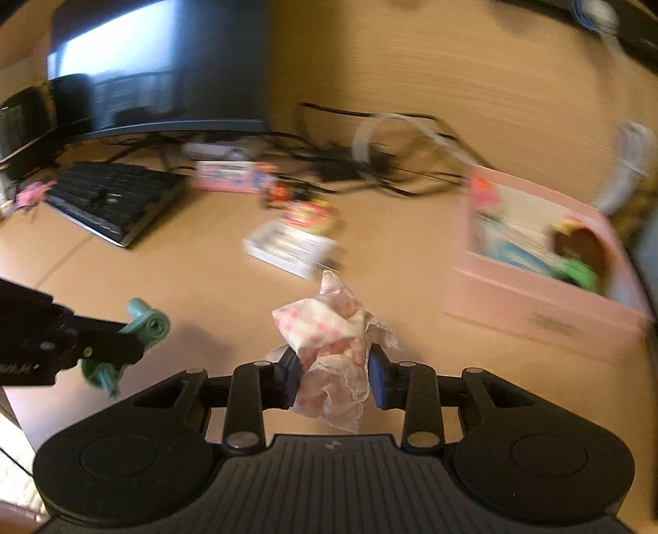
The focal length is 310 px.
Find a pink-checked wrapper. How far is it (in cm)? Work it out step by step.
Location: (330, 329)
Opposite edges: (299, 386), (371, 314)
Size in the image = √((371 − 299)² + (386 − 314)²) = 102 px
Actual size ≈ 4.2 cm
Distance from the camera = focal length × actual size / size in the image = 310 × 4.2 / 102 = 12.8 cm
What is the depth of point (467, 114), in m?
0.356
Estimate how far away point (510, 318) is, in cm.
22.9
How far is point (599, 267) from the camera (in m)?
0.229
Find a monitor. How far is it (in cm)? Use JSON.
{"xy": [131, 65], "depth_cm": 33.8}
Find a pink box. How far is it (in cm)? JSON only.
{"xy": [490, 291], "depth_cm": 22.1}
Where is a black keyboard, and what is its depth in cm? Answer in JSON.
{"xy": [110, 199], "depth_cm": 34.3}
